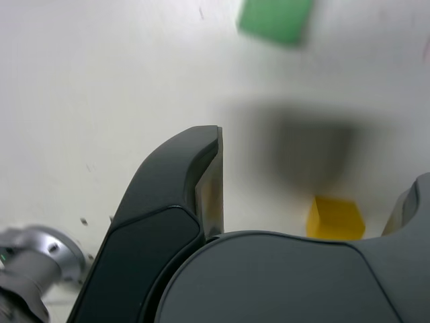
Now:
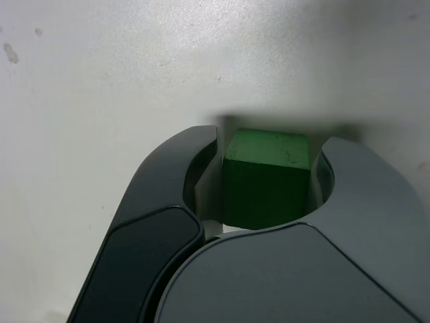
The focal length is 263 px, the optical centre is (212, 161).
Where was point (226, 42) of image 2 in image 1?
out of view
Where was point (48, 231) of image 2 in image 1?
[36, 77]
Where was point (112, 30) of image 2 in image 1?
out of view
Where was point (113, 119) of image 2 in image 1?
out of view
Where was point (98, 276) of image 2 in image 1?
on the gripper
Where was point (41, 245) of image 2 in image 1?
[25, 99]
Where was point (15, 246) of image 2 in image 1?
out of view
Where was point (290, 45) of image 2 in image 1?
out of view
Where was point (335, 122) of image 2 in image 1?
out of view
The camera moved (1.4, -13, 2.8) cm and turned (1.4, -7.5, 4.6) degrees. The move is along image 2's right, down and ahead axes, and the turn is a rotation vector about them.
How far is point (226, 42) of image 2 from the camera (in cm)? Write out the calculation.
Match in image 1: out of view, so can't triangulate
Estimated depth: about 12.9 cm
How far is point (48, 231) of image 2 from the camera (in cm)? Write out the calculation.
Match in image 1: (36, 77)
Lens distortion: small
Corrected for the turn = (36, 77) rotated by (-1.4, 7.5, -4.6) degrees = (78, 102)
Disparity in y = 102 - 231 = -129 px
Pixels from centre = 102 - 161 = -59 px
Depth = (focal length * move down - pixels from centre * move ahead) / disparity = (263 * (-13) - (-59) * 2.8) / (-129) = (-3419 - (-165.2)) / (-129) = -3253.8 / (-129) = 25.2 cm
